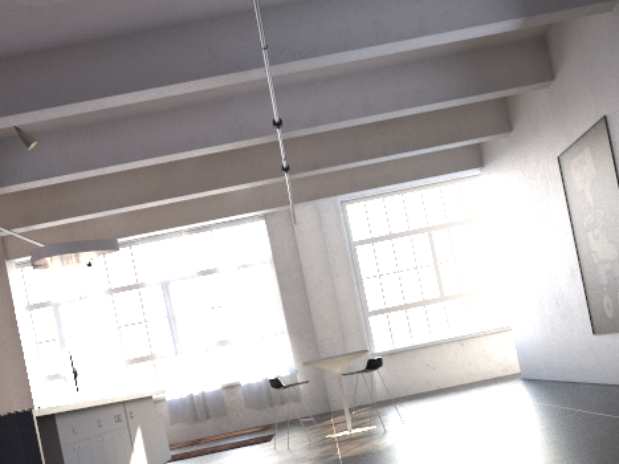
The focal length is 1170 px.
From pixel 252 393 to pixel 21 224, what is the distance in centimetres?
652

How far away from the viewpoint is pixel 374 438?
12.2m

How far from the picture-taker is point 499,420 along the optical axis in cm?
1110

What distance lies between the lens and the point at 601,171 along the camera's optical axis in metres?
11.9

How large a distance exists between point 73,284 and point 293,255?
401cm

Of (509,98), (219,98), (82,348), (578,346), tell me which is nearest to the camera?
(219,98)

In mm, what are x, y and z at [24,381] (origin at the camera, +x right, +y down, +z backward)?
(-4460, 2345, -18515)

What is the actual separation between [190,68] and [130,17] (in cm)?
67

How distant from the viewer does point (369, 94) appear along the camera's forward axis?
1323 cm

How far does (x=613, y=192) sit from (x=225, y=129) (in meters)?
4.30

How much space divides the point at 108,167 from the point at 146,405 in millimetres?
2675

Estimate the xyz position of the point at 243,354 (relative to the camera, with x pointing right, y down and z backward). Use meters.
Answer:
(-1.20, 2.22, -21.26)

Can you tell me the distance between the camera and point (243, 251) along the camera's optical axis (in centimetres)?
2160

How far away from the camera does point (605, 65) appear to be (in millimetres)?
11160

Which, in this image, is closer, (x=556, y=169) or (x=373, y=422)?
(x=556, y=169)

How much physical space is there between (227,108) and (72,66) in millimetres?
3131

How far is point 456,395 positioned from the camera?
57.9ft

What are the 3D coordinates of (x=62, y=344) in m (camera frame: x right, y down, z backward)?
(-4.44, 2.03, -21.35)

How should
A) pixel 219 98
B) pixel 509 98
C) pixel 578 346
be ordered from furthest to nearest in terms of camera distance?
pixel 509 98 → pixel 578 346 → pixel 219 98

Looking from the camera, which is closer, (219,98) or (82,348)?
(219,98)

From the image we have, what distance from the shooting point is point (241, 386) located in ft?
69.1

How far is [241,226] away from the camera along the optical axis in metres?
21.6
